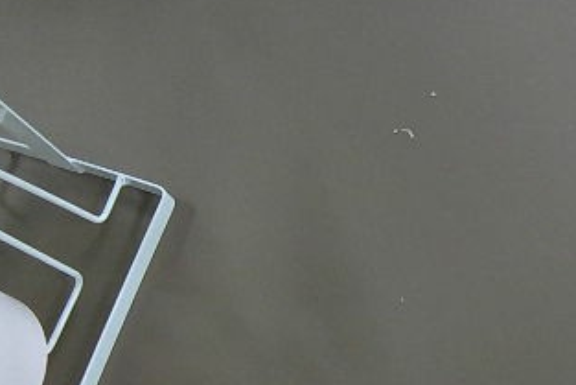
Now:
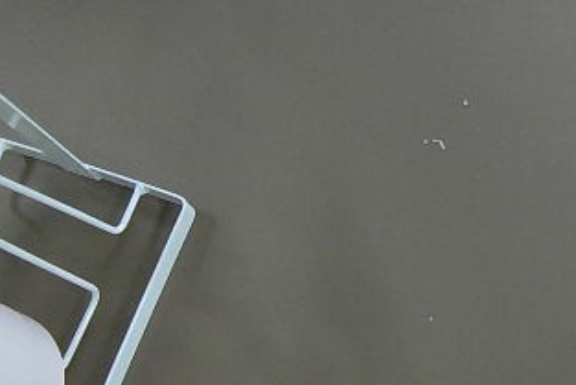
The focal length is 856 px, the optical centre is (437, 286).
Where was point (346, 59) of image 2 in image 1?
[319, 55]
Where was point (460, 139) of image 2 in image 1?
[428, 128]
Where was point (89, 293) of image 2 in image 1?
[72, 279]
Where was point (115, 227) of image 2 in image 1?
[97, 216]
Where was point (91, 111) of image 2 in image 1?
[74, 107]
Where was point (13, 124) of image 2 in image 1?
[0, 120]
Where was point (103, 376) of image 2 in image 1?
[87, 358]
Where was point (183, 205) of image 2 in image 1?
[162, 195]
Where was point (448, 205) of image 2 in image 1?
[417, 191]
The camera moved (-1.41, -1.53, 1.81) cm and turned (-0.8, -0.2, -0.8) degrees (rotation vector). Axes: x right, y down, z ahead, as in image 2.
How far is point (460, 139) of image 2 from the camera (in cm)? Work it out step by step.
In image 1: (428, 128)
Lens distortion: small
Corrected for the turn = (428, 128) rotated by (0.8, 0.2, 0.8) degrees = (433, 116)
Disparity in x = 433 - 460 = -27 px
Pixels from centre = 433 - 437 = -4 px
Depth = (focal length · move right - pixels from centre · move ahead) / disparity = (856 · (-1.41) - (-4) · 1.81) / (-27) = (-1206.96 - (-7.24)) / (-27) = -1199.72 / (-27) = 44.4 cm
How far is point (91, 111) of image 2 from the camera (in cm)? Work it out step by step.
In image 1: (74, 107)
Lens distortion: small
Corrected for the turn = (74, 107) rotated by (0.8, 0.2, 0.8) degrees = (79, 90)
Disparity in y = 90 - 111 = -21 px
Pixels from centre = 90 - 286 = -196 px
Depth = (focal length · move down - pixels from centre · move ahead) / disparity = (856 · (-1.53) - (-196) · 1.81) / (-21) = (-1309.68 - (-354.76)) / (-21) = -954.92 / (-21) = 45.5 cm
